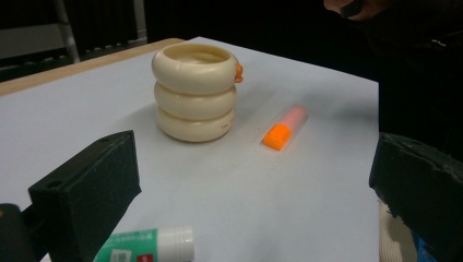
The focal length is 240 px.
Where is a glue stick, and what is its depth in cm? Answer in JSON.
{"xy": [163, 245], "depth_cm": 16.4}
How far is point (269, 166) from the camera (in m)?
0.276
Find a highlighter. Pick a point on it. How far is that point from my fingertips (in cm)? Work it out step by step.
Where the fingertips would meet: at (251, 147), depth ≈ 11.4 cm
Highlighter: at (279, 134), depth ≈ 30.5 cm
Forward = object depth - fingertip depth = 30.5 - 11.4 = 19.1 cm
Right of the fingertips ≈ 5.1 cm
Down from the fingertips ≈ -0.3 cm
Total distance = √(forward² + right² + down²) = √(19.1² + 5.1² + (-0.3)²) = 19.8 cm
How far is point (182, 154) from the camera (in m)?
0.278
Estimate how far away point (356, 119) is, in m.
0.395
